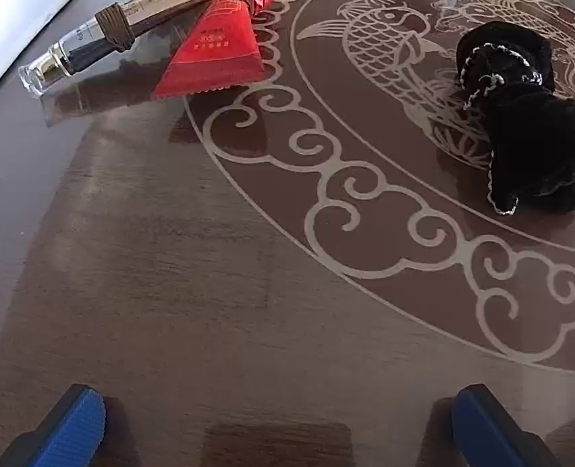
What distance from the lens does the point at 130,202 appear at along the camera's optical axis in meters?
0.14

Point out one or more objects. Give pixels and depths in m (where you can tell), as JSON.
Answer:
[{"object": "red packet", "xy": [215, 50], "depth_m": 0.159}, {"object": "clear cap", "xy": [45, 72]}]

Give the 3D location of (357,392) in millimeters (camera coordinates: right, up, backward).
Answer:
(20, -45, -112)

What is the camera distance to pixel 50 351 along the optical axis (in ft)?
0.38

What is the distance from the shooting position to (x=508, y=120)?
136 millimetres

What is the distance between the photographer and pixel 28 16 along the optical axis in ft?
0.66

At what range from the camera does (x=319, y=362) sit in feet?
0.38

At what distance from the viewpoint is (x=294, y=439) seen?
10.5 cm

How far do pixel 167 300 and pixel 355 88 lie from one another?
122 mm

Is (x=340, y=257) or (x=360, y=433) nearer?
(x=360, y=433)

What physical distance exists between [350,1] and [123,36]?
0.14 meters

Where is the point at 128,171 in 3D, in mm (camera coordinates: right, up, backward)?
(-61, 25, -152)

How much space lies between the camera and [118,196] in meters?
0.15

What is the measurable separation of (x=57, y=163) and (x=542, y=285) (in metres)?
0.20

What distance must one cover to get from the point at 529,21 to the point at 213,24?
0.23m

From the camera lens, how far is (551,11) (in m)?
0.25

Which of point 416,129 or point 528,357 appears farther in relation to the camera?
point 416,129

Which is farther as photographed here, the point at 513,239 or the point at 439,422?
the point at 513,239
